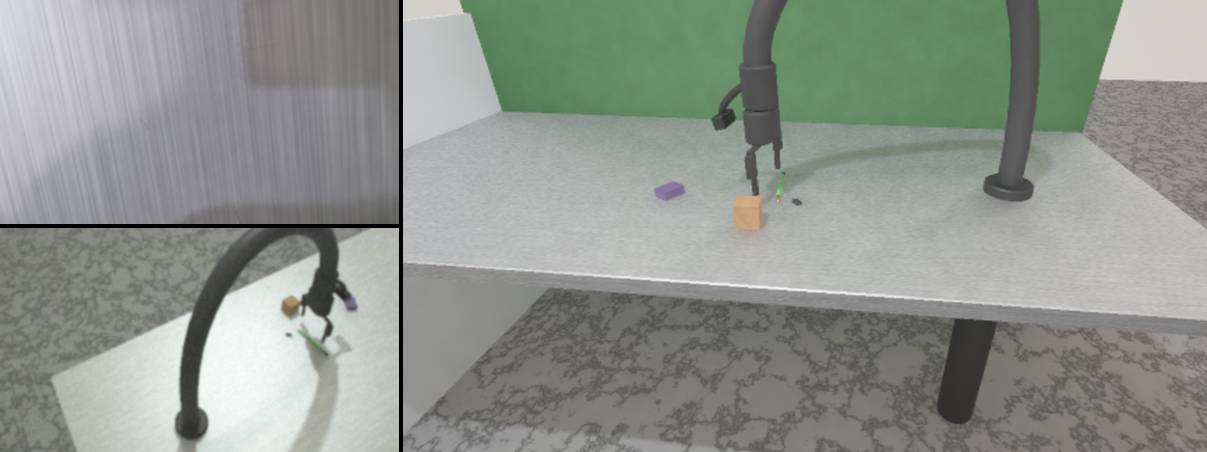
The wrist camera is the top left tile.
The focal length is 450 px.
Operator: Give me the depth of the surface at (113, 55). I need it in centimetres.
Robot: About 12.3 cm.
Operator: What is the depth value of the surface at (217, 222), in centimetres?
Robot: About 14.0 cm.
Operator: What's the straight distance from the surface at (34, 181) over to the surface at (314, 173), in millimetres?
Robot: About 83 mm.
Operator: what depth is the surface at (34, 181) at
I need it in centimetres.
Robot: About 12.5 cm.
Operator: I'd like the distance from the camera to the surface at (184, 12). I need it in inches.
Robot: About 4.9 in.
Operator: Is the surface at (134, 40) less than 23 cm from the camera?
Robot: Yes.
